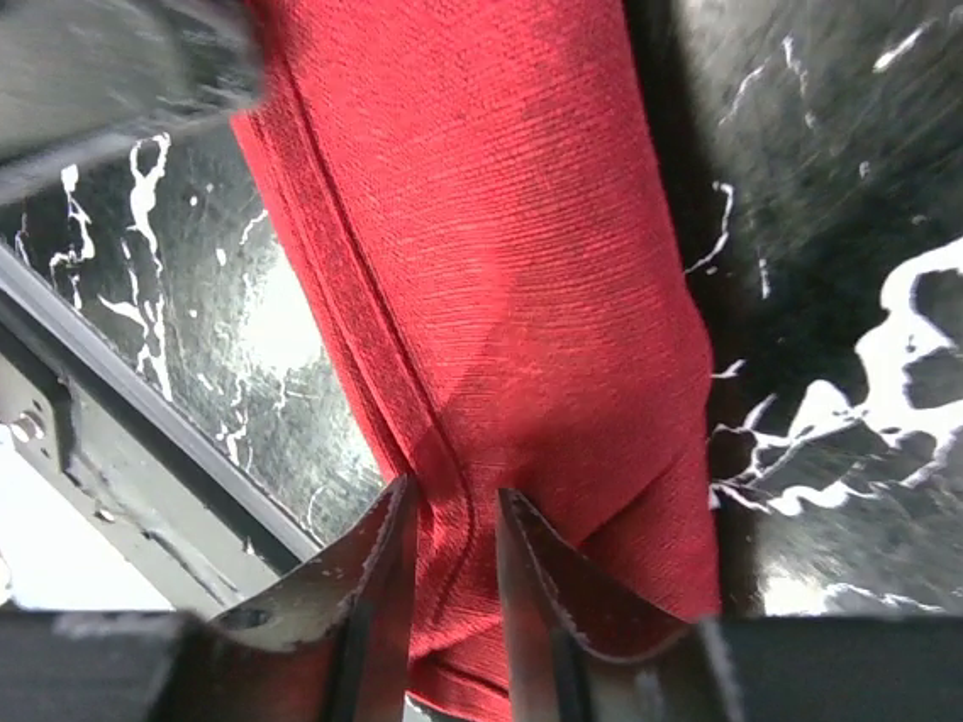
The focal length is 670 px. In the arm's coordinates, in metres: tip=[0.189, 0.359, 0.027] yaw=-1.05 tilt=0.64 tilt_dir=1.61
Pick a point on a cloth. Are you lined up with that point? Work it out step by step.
Cloth: pixel (451, 161)
Where the gripper would land if it went straight down: (455, 498)
Offset right in the image ≈ 0.000 m
Offset up in the image ≈ 0.073 m
Image right, in the arm's axes = (cos(yaw), sin(yaw)) = (cos(-1.05), sin(-1.05)) = (0.498, -0.867)
Image up, in the arm's axes = (-sin(yaw), cos(yaw)) = (0.867, 0.498)
Move = offset right × image right + offset up × image up = 0.000 × (0.498, -0.867) + 0.073 × (0.867, 0.498) = (0.063, 0.036) m
Goal = tip + move = (0.189, 0.359) + (0.063, 0.036) = (0.252, 0.395) m
Length of the move = √(0.063² + 0.036²) = 0.073 m
Lined up (within 0.02 m)? 0.073 ≥ 0.02, so no
